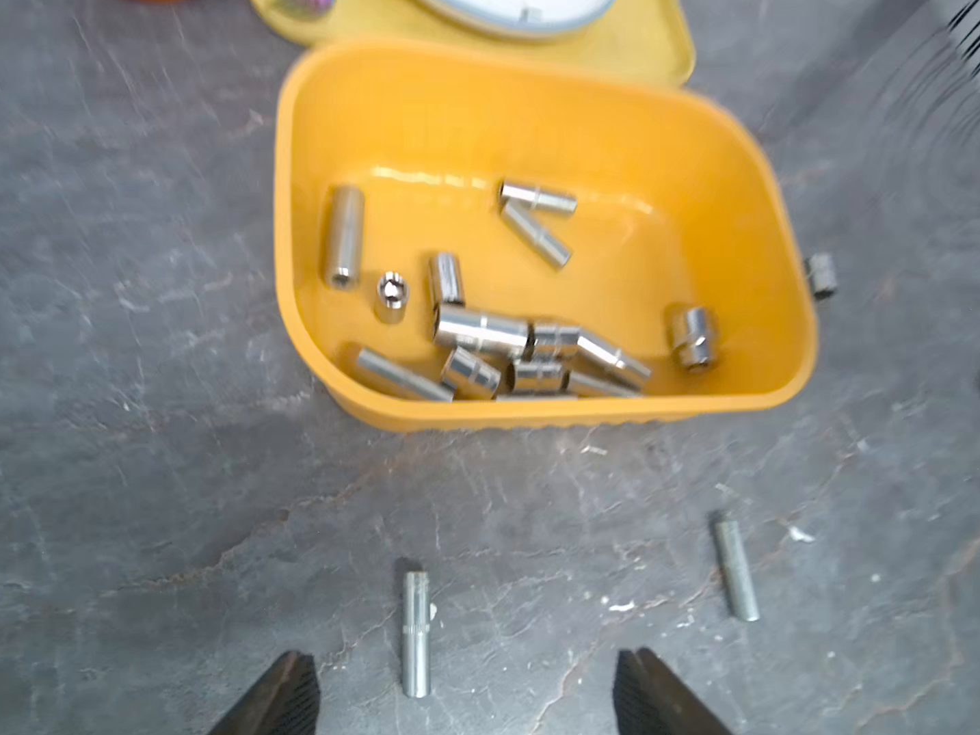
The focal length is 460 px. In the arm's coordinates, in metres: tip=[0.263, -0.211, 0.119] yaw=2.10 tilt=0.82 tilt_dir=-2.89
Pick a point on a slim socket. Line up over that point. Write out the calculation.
Slim socket: at (415, 634)
Where the gripper would land: (392, 616)
Error right in the image ≈ 0.009 m
Error up in the image ≈ -0.005 m
Image right, in the arm's axes = (cos(yaw), sin(yaw)) = (cos(2.10), sin(2.10)) = (-0.505, 0.863)
Image up, in the arm's axes = (-sin(yaw), cos(yaw)) = (-0.863, -0.505)
Move = error right × image right + error up × image up = 0.009 × (-0.505, 0.863) + (-0.005) × (-0.863, -0.505) = (0.000, 0.010) m
New position = tip + move = (0.263, -0.211) + (0.000, 0.010) = (0.263, -0.201) m
Distance to move = √(0.000² + 0.010²) = 0.010 m
Already lined up (within 0.02 m)? 0.010 < 0.02, so yes
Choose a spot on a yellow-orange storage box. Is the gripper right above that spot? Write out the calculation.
Yellow-orange storage box: at (451, 101)
Where the gripper would land: (392, 616)
Error right in the image ≈ 0.014 m
Error up in the image ≈ 0.224 m
Image right, in the arm's axes = (cos(yaw), sin(yaw)) = (cos(2.10), sin(2.10)) = (-0.505, 0.863)
Image up, in the arm's axes = (-sin(yaw), cos(yaw)) = (-0.863, -0.505)
Move = error right × image right + error up × image up = 0.014 × (-0.505, 0.863) + 0.224 × (-0.863, -0.505) = (-0.200, -0.101) m
New position = tip + move = (0.263, -0.211) + (-0.200, -0.101) = (0.063, -0.312) m
Distance to move = √((-0.200)² + (-0.101)²) = 0.224 m
Lined up (within 0.02 m)? 0.224 ≥ 0.02, so no
